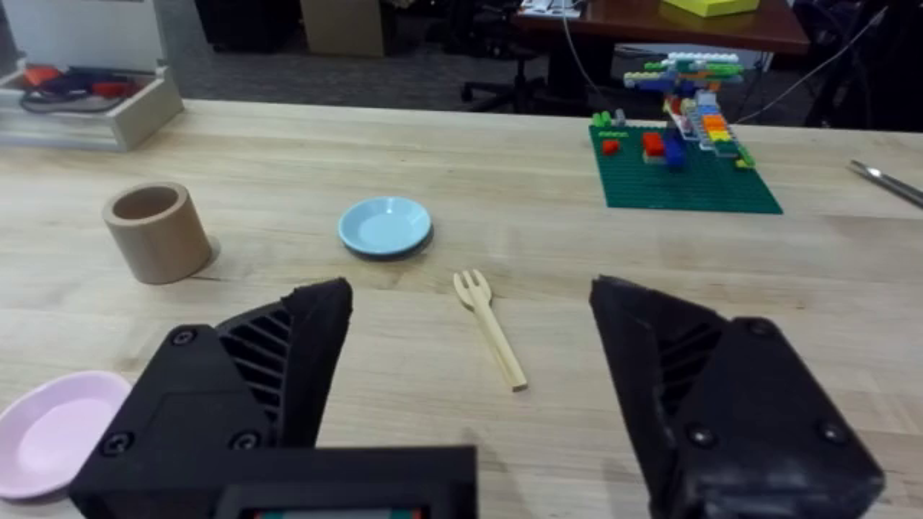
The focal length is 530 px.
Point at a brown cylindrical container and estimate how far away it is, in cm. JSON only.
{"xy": [156, 229], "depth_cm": 38.1}
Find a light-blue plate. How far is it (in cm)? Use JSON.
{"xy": [384, 225], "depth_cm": 46.0}
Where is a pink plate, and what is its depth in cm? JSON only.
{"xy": [55, 427], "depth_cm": 30.9}
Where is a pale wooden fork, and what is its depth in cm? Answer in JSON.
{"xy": [491, 327], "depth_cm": 37.2}
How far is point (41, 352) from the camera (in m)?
0.358
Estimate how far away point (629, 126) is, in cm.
60.9
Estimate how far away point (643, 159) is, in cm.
55.1
